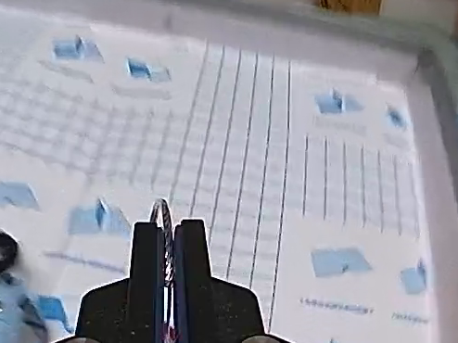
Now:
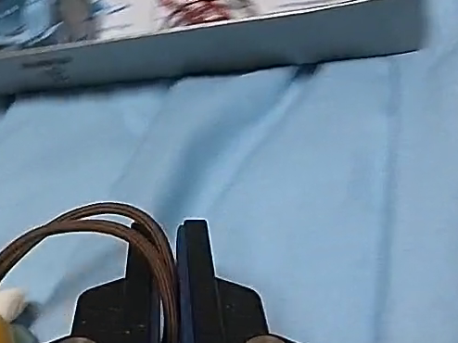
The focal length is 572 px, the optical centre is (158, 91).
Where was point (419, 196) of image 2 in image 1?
out of view
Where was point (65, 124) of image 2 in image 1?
out of view
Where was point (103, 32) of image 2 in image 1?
out of view
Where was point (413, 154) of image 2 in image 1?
out of view
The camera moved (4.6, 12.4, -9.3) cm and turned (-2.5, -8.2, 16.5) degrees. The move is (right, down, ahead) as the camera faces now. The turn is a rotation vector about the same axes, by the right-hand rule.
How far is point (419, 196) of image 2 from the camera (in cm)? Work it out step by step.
Same point in image 1: out of view, so can't triangulate
Estimated depth ≈ 13.1 cm
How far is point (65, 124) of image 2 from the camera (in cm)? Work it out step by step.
Same point in image 1: out of view, so can't triangulate
Estimated depth ≈ 24.3 cm
